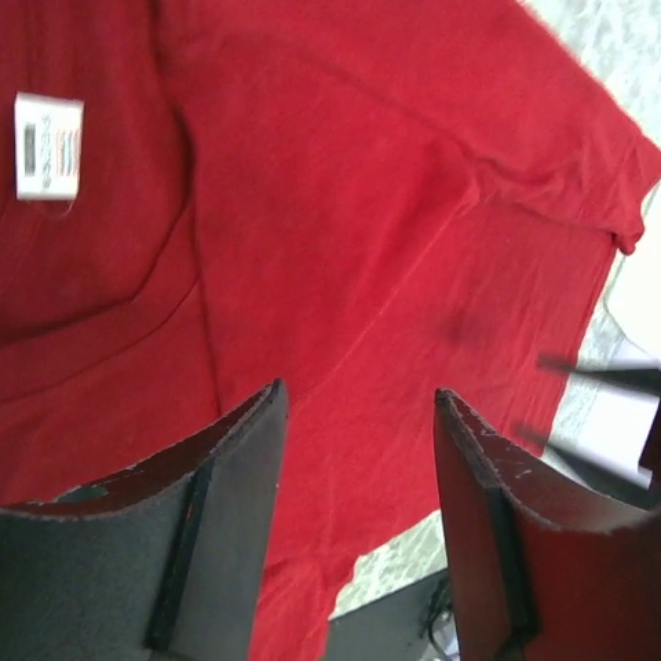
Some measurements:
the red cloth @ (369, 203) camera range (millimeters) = 268
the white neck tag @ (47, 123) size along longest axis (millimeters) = 27
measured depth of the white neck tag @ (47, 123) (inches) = 5.8
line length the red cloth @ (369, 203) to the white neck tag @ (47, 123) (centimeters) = 14.8
